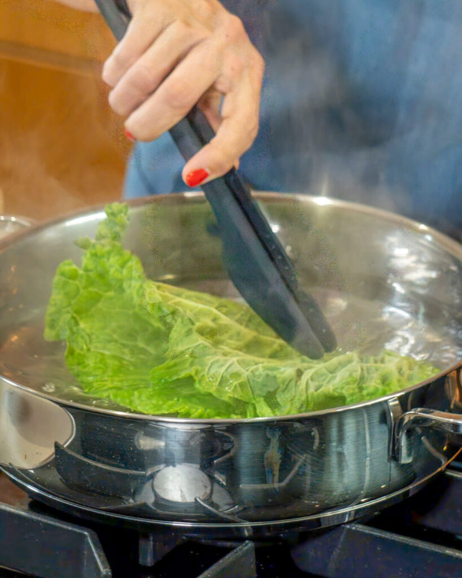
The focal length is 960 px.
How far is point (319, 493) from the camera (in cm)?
46.4
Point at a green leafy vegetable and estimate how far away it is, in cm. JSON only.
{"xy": [195, 344], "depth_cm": 55.2}
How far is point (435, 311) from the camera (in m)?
0.68
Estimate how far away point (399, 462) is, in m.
0.48
